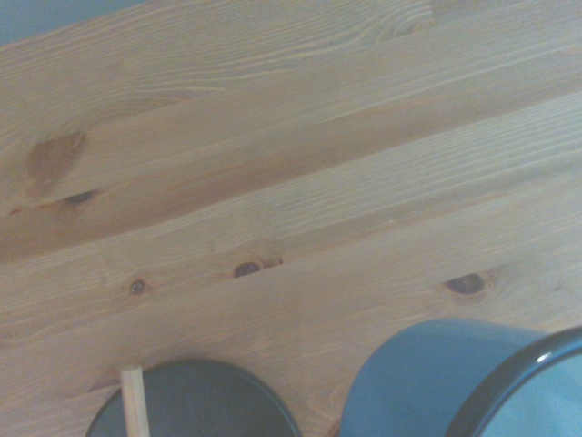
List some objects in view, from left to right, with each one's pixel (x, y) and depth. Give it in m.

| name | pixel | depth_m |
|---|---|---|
| wooden stick | [132, 383] | 0.254 |
| dark gray round plate | [194, 398] | 0.380 |

